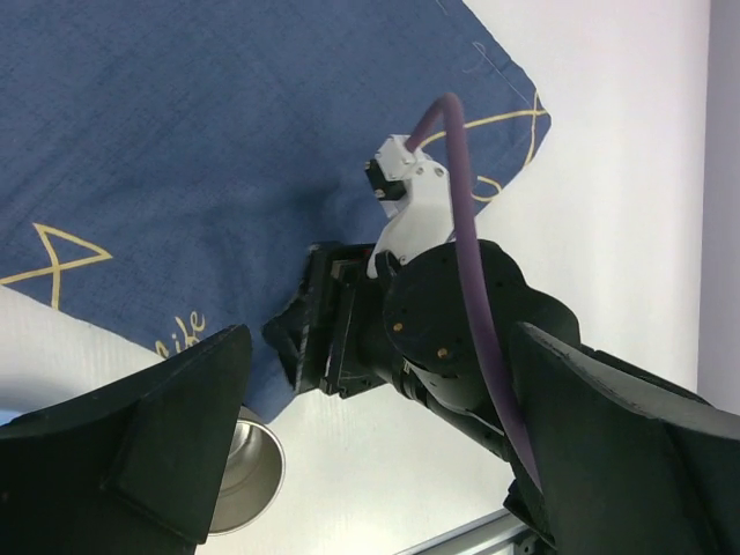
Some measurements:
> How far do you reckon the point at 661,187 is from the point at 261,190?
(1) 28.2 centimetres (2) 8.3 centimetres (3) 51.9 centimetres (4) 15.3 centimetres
3
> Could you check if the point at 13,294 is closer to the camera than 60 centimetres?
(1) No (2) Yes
2
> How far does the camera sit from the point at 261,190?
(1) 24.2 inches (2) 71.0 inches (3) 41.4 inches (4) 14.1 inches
4
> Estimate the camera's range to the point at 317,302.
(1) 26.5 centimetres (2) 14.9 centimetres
1
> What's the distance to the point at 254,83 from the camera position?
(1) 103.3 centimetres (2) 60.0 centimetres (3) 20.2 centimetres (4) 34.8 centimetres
4
